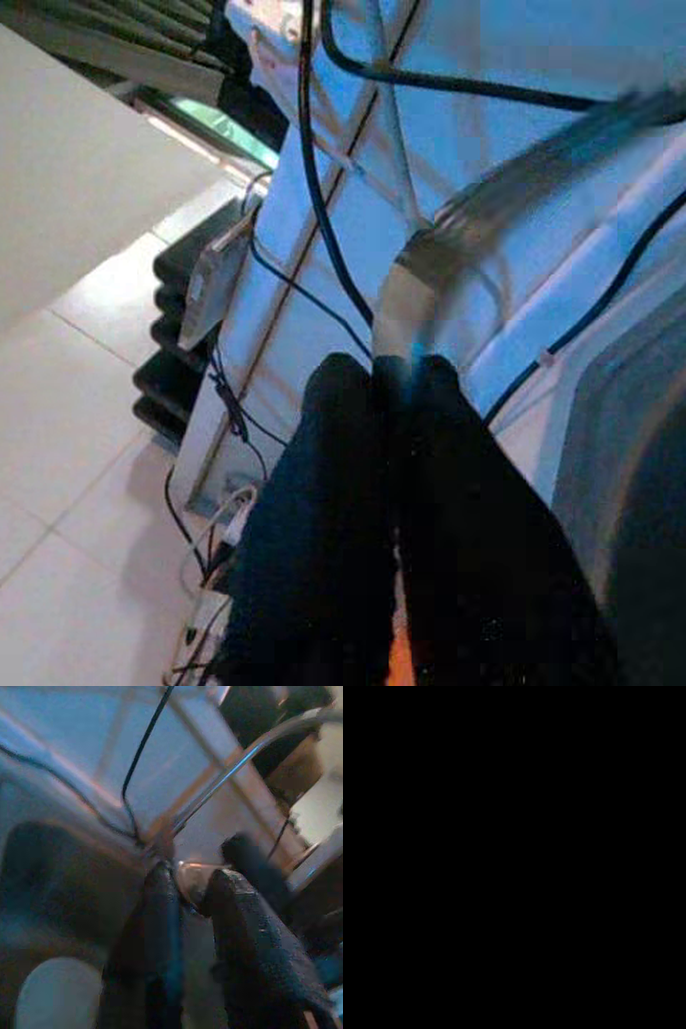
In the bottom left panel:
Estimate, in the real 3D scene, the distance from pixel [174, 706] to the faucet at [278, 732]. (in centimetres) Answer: around 15.2 cm
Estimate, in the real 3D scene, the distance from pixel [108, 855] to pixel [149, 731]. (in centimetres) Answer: around 17.0 cm
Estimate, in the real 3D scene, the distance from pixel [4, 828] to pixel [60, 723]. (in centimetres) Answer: around 19.4 cm
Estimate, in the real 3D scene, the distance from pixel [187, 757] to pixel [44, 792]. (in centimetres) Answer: around 22.6 cm
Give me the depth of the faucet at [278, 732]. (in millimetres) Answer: around 409 mm
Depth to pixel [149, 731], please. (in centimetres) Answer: around 33.4 cm
